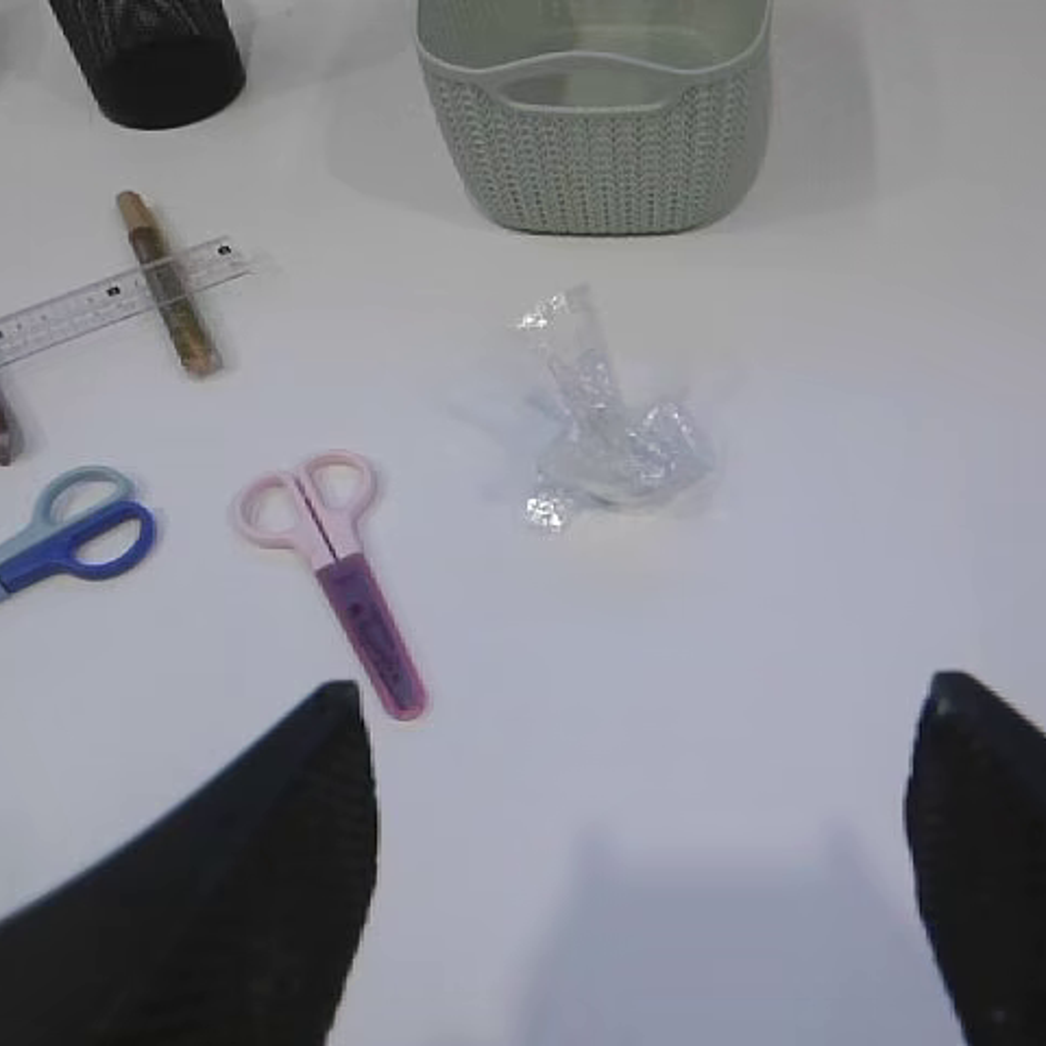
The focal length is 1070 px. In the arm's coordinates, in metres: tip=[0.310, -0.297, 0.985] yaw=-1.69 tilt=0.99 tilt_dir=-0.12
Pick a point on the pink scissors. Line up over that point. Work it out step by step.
Pink scissors: pixel (336, 572)
Where the gripper would land: (632, 987)
Gap right in the image ≈ -0.105 m
Gap up in the image ≈ 0.139 m
Image right, in the arm's axes = (cos(yaw), sin(yaw)) = (cos(-1.69), sin(-1.69)) = (-0.119, -0.993)
Image up, in the arm's axes = (-sin(yaw), cos(yaw)) = (0.993, -0.119)
Move = gap right · image right + gap up · image up = -0.105 · (-0.119, -0.993) + 0.139 · (0.993, -0.119) = (0.151, 0.088) m
Goal = tip + move = (0.310, -0.297) + (0.151, 0.088) = (0.461, -0.209) m
Distance to move = √(0.151² + 0.088²) = 0.175 m
Lined up before moving (within 0.02 m)? 0.175 ≥ 0.02, so no
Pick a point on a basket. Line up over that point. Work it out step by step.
Basket: pixel (596, 123)
Where the gripper would land: (632, 987)
Gap right in the image ≈ -0.012 m
Gap up in the image ≈ 0.316 m
Image right, in the arm's axes = (cos(yaw), sin(yaw)) = (cos(-1.69), sin(-1.69)) = (-0.119, -0.993)
Image up, in the arm's axes = (-sin(yaw), cos(yaw)) = (0.993, -0.119)
Move = gap right · image right + gap up · image up = -0.012 · (-0.119, -0.993) + 0.316 · (0.993, -0.119) = (0.315, -0.026) m
Goal = tip + move = (0.310, -0.297) + (0.315, -0.026) = (0.625, -0.323) m
Distance to move = √(0.315² + (-0.026)²) = 0.316 m
Lined up before moving (within 0.02 m)? 0.316 ≥ 0.02, so no
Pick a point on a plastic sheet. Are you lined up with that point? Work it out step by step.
Plastic sheet: pixel (600, 428)
Where the gripper would land: (632, 987)
Gap right in the image ≈ -0.011 m
Gap up in the image ≈ 0.208 m
Image right, in the arm's axes = (cos(yaw), sin(yaw)) = (cos(-1.69), sin(-1.69)) = (-0.119, -0.993)
Image up, in the arm's axes = (-sin(yaw), cos(yaw)) = (0.993, -0.119)
Move = gap right · image right + gap up · image up = -0.011 · (-0.119, -0.993) + 0.208 · (0.993, -0.119) = (0.208, -0.014) m
Goal = tip + move = (0.310, -0.297) + (0.208, -0.014) = (0.518, -0.311) m
Distance to move = √(0.208² + (-0.014)²) = 0.208 m
Lined up (within 0.02 m)? 0.208 ≥ 0.02, so no
